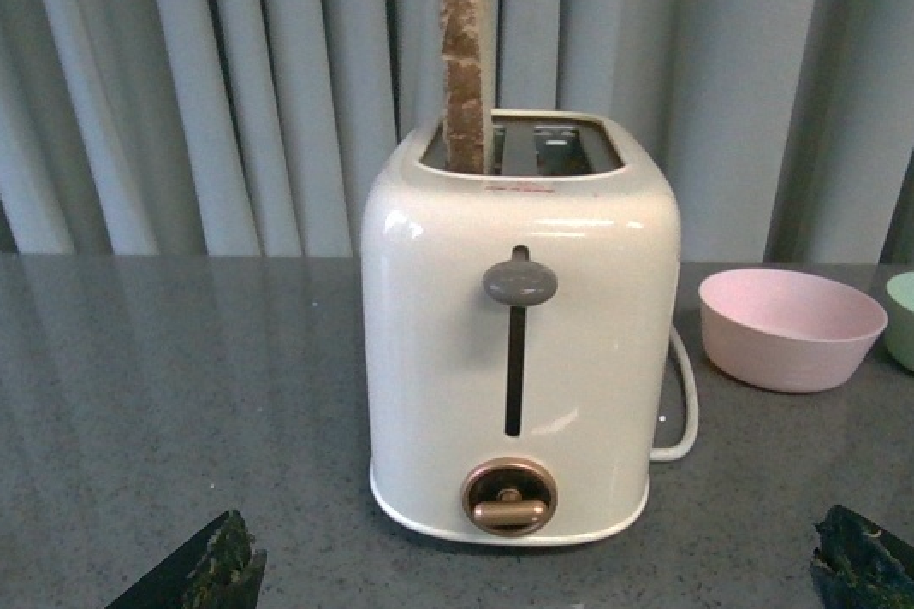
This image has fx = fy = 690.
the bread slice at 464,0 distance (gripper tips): 9.8 inches
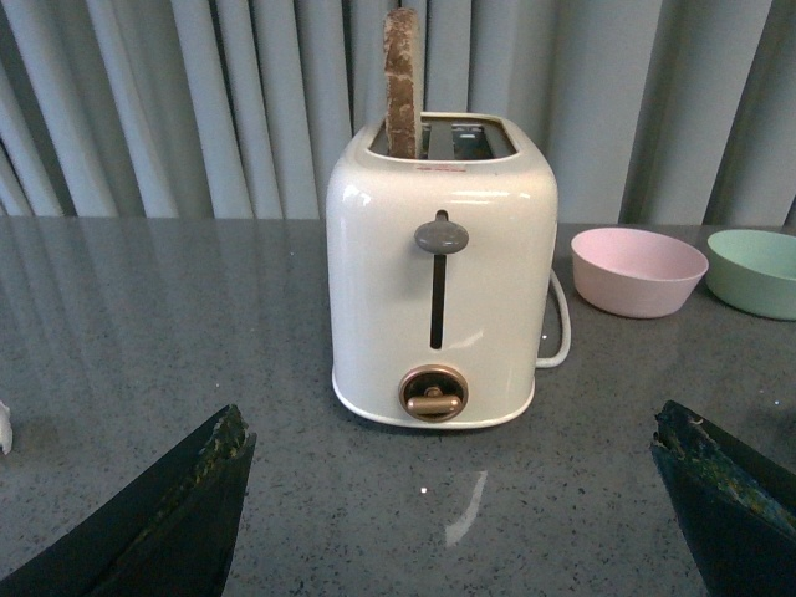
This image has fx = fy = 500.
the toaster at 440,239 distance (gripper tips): 4.8 inches
